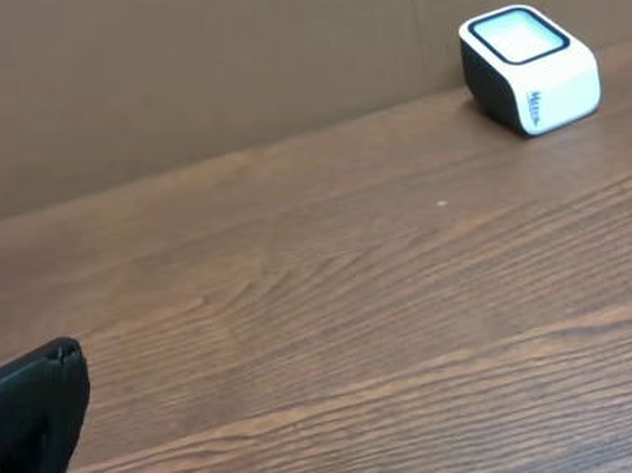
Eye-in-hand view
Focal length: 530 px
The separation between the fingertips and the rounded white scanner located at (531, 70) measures 431 mm.
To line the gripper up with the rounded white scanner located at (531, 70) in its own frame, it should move 154 mm right and 48 mm down.
